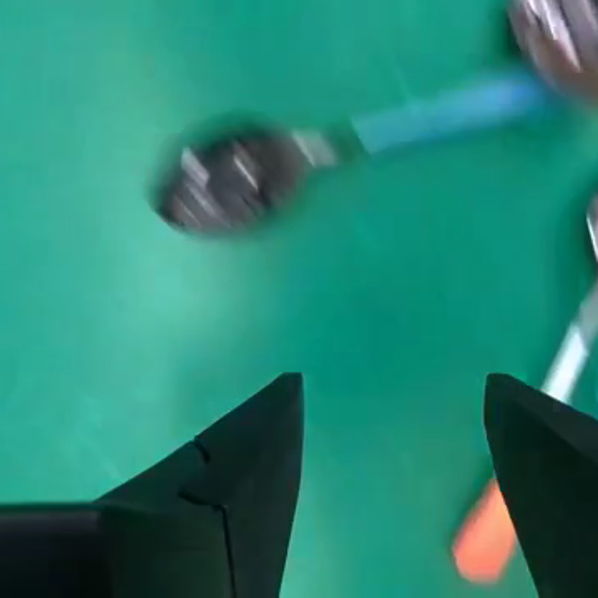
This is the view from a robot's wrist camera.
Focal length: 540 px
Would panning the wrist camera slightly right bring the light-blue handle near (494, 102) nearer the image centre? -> yes
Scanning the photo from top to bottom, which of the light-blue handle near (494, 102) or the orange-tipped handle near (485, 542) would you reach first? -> the light-blue handle
